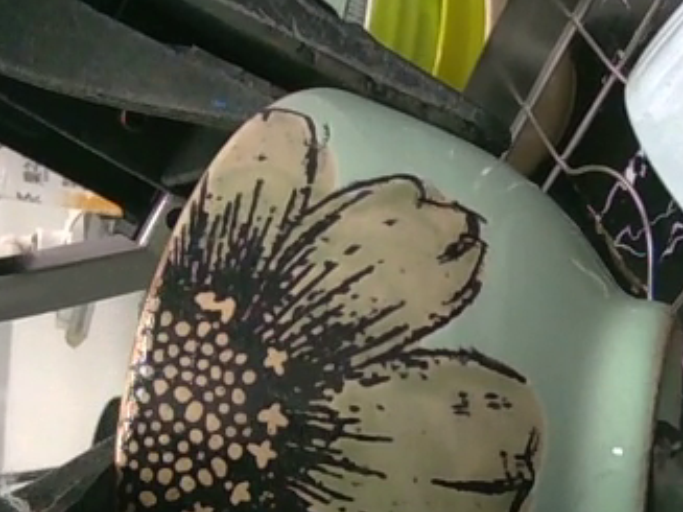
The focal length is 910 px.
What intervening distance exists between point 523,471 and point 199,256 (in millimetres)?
51

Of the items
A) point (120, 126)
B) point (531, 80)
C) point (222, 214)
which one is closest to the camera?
point (222, 214)

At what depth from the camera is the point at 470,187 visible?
12.3 cm

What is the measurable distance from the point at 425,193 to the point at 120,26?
8.5 centimetres

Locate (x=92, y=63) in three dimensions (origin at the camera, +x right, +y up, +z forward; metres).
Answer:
(-0.045, 0.035, 0.178)

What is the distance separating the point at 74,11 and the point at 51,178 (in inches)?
37.68

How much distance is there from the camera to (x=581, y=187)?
384 millimetres

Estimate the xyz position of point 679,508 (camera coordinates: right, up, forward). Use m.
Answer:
(0.040, -0.030, 0.102)

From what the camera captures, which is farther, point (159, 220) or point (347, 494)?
point (159, 220)

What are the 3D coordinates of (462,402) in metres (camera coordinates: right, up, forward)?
(0.015, -0.018, 0.111)

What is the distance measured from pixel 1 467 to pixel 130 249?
260.0cm

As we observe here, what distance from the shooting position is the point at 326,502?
0.110m

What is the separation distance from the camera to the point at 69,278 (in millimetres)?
291

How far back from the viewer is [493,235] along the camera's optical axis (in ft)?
0.390

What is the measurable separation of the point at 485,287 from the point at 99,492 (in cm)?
5.3

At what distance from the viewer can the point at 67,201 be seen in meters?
1.103

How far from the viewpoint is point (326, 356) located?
11.5cm

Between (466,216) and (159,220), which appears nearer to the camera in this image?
(466,216)

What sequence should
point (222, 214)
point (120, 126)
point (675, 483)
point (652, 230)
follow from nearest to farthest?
point (675, 483) < point (222, 214) < point (120, 126) < point (652, 230)

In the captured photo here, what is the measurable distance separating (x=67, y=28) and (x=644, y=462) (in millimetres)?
131

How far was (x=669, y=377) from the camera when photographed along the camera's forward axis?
120 millimetres

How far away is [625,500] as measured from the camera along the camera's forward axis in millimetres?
108

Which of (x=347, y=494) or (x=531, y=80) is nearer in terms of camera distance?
(x=347, y=494)
